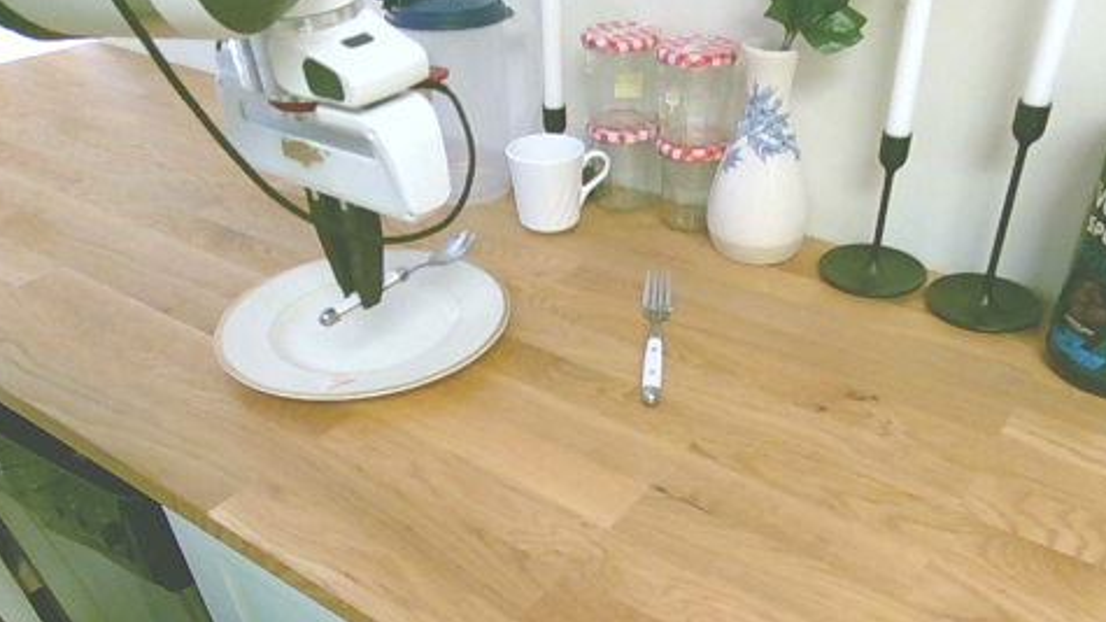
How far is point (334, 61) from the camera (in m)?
0.55
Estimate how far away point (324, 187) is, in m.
0.64
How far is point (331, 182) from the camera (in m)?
0.63
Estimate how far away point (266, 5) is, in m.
0.47
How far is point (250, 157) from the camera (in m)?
0.67
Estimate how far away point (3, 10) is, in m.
0.48
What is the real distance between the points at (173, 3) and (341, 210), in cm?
20.5
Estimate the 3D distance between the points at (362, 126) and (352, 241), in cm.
11.9
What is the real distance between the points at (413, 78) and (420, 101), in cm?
1.5
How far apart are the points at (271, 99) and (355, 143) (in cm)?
6.7
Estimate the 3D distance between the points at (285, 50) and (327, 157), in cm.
7.9
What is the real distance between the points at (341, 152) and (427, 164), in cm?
6.3
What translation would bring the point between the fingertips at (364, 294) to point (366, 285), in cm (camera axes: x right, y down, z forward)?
0.8, -0.4, -2.0
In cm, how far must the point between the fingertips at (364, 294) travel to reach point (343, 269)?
2.9
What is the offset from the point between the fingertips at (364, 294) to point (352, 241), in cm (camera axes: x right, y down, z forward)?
0.7, -3.1, -5.1
